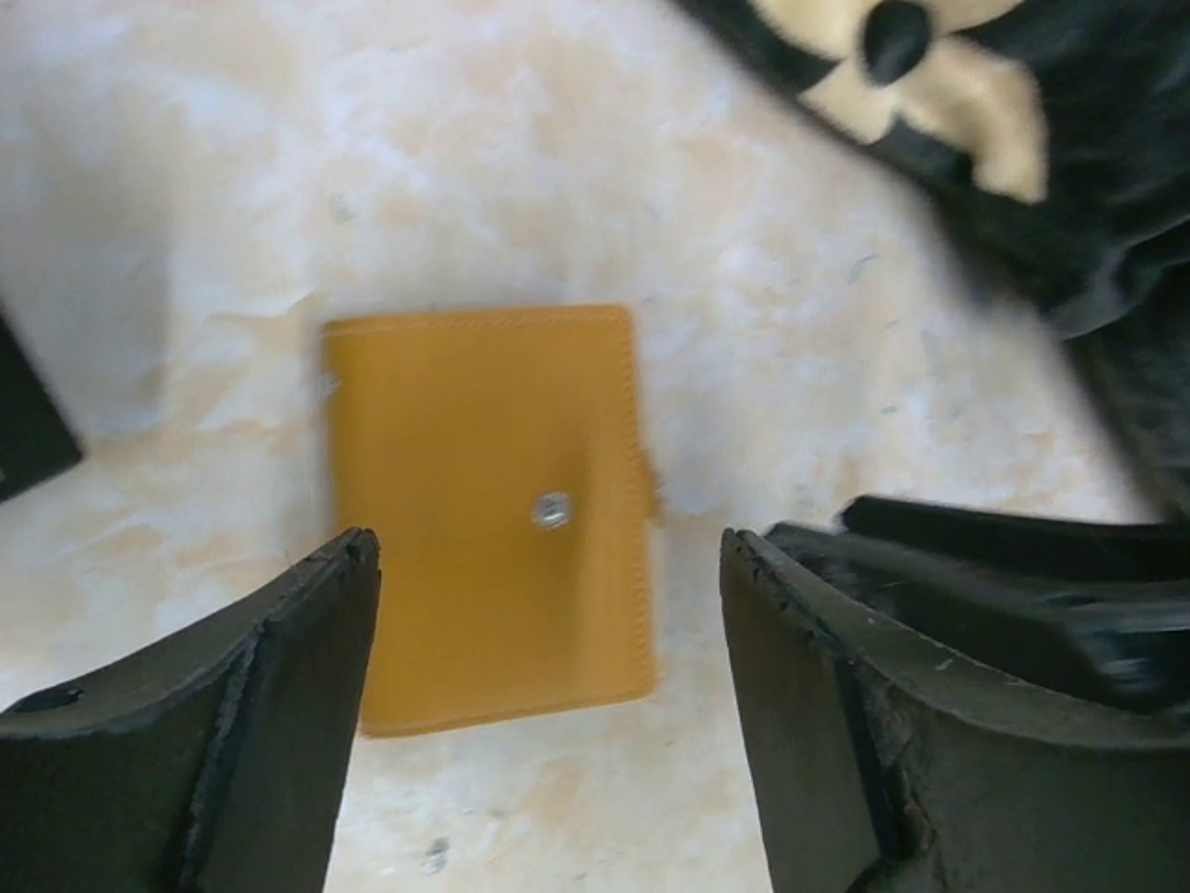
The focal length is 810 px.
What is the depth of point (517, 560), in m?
0.203
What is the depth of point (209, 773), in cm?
7.8
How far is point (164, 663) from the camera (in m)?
0.087
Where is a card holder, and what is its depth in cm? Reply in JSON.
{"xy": [491, 475], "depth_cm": 20.1}
